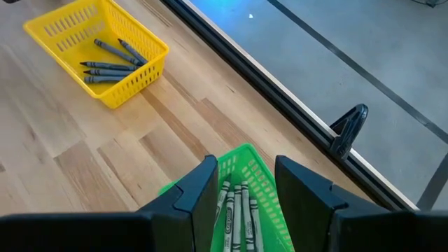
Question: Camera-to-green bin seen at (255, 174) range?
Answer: 267 millimetres

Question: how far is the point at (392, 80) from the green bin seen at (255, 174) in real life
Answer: 1821 millimetres

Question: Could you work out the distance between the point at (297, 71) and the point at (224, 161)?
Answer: 1431 millimetres

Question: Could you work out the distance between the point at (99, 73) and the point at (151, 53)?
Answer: 80 millimetres

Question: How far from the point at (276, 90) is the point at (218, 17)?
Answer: 1501 millimetres

